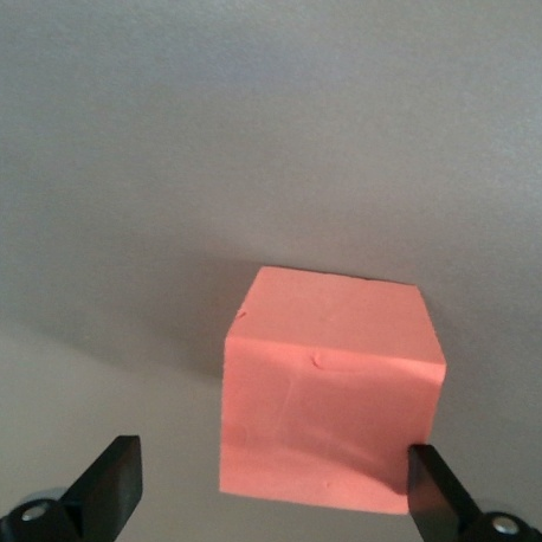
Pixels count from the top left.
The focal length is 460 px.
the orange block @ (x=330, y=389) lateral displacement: 18 mm to the right.
